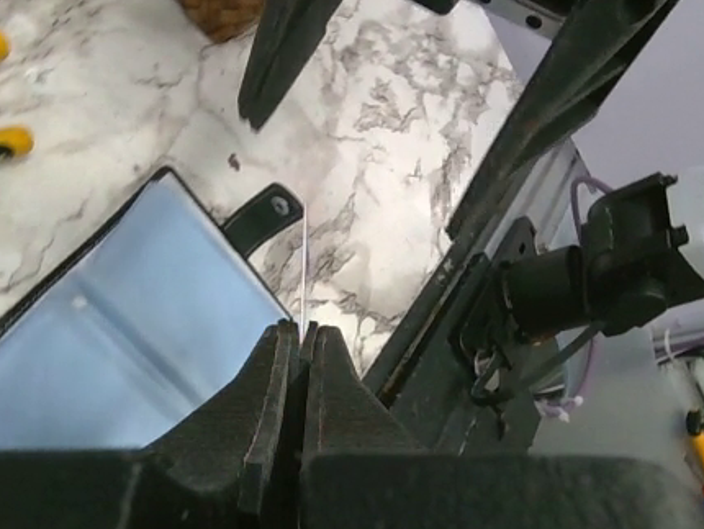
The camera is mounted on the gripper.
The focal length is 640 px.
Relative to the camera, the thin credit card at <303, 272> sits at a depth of 353mm.
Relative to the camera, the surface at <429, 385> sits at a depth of 415mm.
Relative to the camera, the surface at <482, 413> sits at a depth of 447mm.
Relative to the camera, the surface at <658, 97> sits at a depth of 680mm.
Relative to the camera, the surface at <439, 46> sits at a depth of 571mm.
